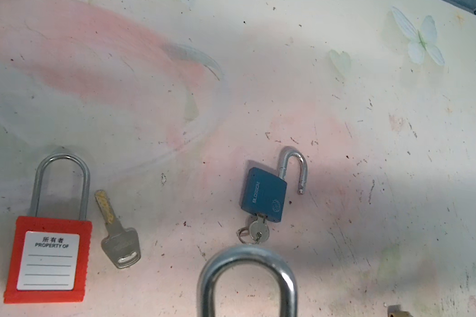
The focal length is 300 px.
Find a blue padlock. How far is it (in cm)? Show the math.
Pixel: (264, 185)
Endpoints: (246, 177), (283, 206)
Apparent size = sqrt((283 - 246)^2 + (206 - 177)^2) = 47 px
Physical size: about 4.1 cm
Depth = focal length * physical size / apparent size = 300 * 4.1 / 47 = 26.2 cm
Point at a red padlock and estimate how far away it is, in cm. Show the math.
Pixel: (53, 242)
Endpoints: (43, 302), (60, 153)
Apparent size = sqrt((60 - 43)^2 + (302 - 153)^2) = 150 px
Physical size: about 8.8 cm
Depth = focal length * physical size / apparent size = 300 * 8.8 / 150 = 17.6 cm
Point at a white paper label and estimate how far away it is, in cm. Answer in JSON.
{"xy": [47, 271], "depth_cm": 17.5}
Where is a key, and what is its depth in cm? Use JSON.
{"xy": [119, 245], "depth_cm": 21.1}
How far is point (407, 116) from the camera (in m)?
0.399
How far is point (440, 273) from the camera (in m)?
0.366
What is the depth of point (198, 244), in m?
0.238
